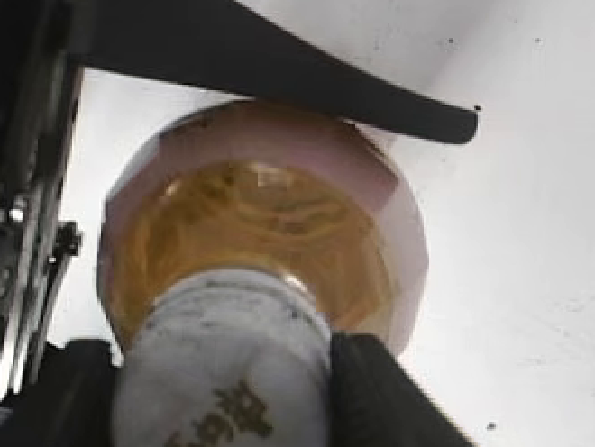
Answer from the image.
In the wrist-mounted camera's picture, how far above or below the tool's aim does the grey-white cap @ 219,401 appear? Answer in a sentence. Answer: From the hand camera's perspective, the grey-white cap @ 219,401 is offset from the gripper centerline by 0.3 inches up.
